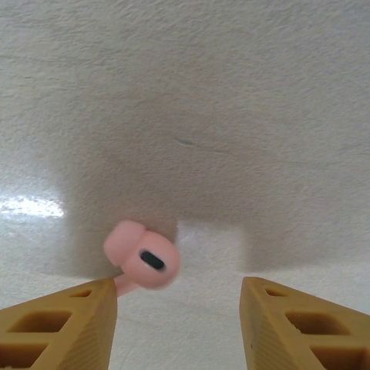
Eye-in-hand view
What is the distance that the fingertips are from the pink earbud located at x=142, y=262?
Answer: around 2.0 cm
